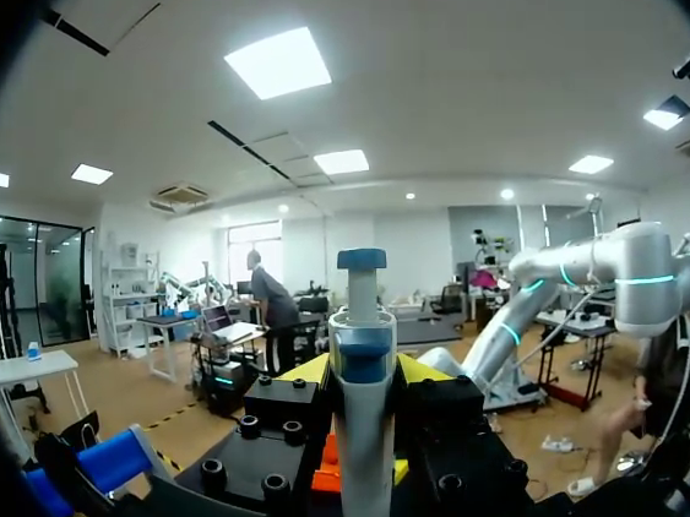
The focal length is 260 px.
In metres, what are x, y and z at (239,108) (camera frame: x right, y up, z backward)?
(-0.918, 1.270, -1.821)

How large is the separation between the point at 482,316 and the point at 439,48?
14.071 feet

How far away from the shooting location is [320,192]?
4099 millimetres

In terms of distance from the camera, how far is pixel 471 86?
1.58 m

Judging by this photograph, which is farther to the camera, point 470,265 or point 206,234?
point 206,234

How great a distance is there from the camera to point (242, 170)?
10.239 feet

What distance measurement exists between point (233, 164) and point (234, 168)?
10.5 cm

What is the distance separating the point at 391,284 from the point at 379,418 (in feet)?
16.74

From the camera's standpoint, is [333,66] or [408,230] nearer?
[333,66]

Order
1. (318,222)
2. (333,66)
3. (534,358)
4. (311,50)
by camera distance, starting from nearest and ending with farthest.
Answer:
(311,50)
(333,66)
(534,358)
(318,222)

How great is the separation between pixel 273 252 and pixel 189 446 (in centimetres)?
451.4

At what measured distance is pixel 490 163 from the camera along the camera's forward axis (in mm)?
3062

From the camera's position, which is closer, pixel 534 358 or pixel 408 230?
pixel 534 358

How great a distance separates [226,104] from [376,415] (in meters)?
2.35

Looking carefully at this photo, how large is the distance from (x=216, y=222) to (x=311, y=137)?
148.71 inches

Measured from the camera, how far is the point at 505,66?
1.25 meters

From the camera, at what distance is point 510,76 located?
52.74 inches

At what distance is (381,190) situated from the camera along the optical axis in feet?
13.47

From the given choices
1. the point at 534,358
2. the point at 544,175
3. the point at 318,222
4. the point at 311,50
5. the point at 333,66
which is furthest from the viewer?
the point at 318,222

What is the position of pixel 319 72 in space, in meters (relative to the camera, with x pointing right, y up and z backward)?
(-0.199, 1.269, -1.449)

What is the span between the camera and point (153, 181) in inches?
113.13

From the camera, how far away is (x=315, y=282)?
5337mm

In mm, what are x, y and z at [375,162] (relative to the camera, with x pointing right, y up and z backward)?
(389, 1259, -3229)
